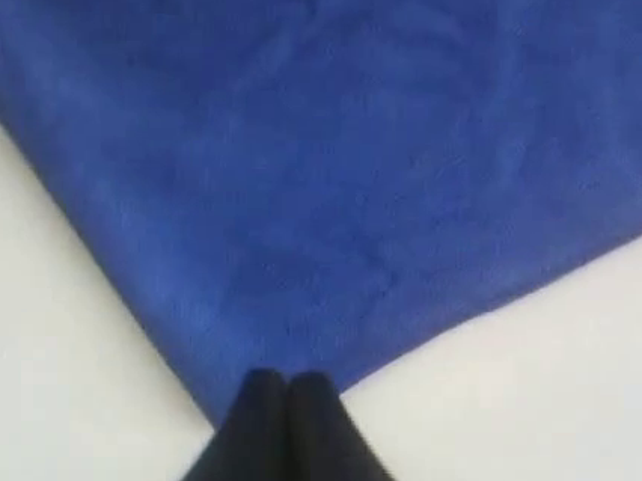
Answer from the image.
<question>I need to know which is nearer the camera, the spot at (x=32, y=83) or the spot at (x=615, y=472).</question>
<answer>the spot at (x=32, y=83)</answer>
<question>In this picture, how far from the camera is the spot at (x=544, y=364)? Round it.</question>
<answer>roughly 28 cm</answer>
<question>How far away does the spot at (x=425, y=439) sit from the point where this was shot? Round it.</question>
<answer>roughly 28 cm</answer>
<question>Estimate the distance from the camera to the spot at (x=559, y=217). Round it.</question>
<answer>roughly 26 cm</answer>
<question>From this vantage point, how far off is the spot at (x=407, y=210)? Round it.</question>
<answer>roughly 26 cm</answer>
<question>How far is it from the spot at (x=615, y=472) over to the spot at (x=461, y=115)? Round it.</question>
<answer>roughly 15 cm</answer>
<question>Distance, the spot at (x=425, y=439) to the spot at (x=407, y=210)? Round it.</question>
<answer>roughly 9 cm</answer>
